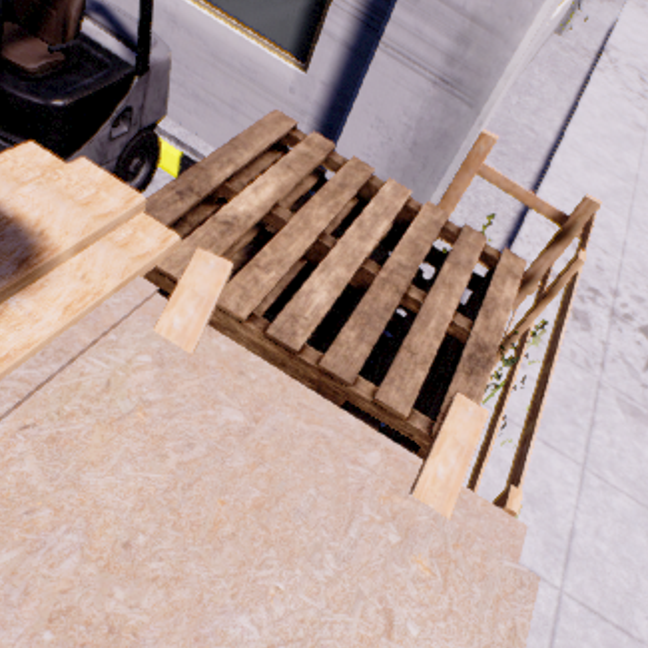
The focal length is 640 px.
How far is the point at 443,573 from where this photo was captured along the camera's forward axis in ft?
5.75

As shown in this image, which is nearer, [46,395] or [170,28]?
[46,395]

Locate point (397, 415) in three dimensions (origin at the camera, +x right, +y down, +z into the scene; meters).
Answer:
(0.34, 0.44, 2.92)

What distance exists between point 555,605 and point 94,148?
4314 mm

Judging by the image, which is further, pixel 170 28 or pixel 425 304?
pixel 170 28

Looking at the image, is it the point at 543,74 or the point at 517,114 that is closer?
the point at 517,114

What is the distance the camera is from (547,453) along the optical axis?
16.1 ft

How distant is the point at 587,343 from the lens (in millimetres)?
6289

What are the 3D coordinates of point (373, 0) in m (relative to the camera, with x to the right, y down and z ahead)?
(0.36, -2.32, 5.21)

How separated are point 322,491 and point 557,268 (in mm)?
6001

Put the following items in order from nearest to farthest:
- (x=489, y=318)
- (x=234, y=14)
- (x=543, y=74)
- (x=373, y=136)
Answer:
(x=489, y=318)
(x=373, y=136)
(x=234, y=14)
(x=543, y=74)

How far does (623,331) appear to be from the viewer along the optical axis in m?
6.73

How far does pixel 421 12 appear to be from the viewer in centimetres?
491

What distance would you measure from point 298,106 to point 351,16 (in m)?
0.82

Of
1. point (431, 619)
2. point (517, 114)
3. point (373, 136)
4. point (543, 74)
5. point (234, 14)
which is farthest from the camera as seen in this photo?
point (543, 74)

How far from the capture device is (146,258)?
89.5 inches

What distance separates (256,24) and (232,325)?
3.69 m

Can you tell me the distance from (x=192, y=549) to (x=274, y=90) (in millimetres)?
5002

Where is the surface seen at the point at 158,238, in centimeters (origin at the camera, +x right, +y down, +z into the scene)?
(-60, -29, 237)

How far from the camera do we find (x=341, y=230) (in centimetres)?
459

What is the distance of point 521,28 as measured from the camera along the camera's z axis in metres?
4.71

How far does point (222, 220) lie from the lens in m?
3.43

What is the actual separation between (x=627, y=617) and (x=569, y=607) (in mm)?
470
